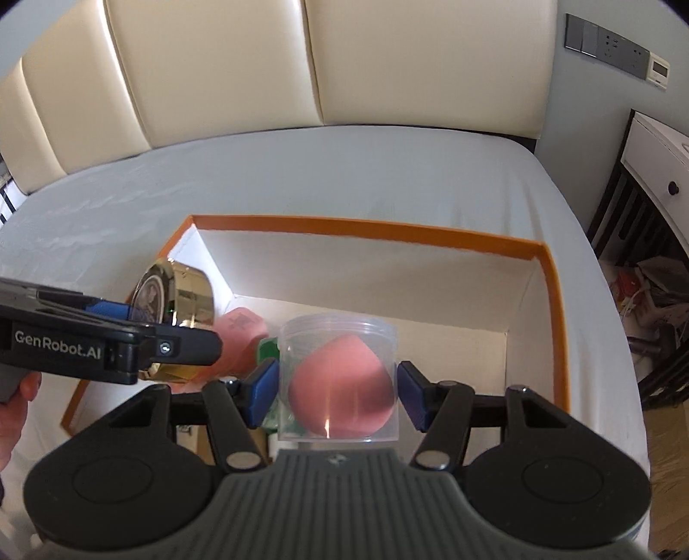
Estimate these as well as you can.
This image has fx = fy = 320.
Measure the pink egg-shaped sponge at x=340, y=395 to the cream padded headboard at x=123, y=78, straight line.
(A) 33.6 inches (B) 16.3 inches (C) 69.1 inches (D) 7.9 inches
(A) 33.6 inches
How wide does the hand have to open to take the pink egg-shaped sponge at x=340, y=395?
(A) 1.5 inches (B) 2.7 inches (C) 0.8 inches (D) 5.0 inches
(A) 1.5 inches
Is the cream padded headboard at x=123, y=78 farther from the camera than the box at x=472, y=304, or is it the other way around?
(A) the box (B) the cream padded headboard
(B) the cream padded headboard
